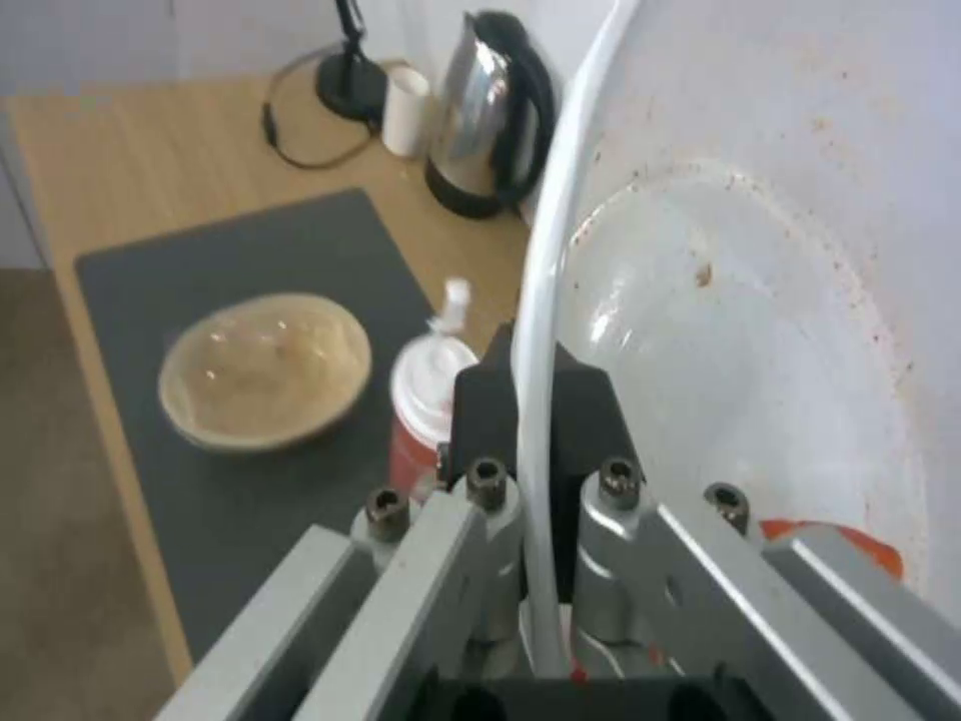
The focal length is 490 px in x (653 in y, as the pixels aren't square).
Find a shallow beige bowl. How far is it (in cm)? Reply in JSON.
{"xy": [258, 377], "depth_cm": 57.1}
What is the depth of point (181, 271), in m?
0.629
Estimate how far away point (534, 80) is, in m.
0.733
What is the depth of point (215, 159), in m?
0.744
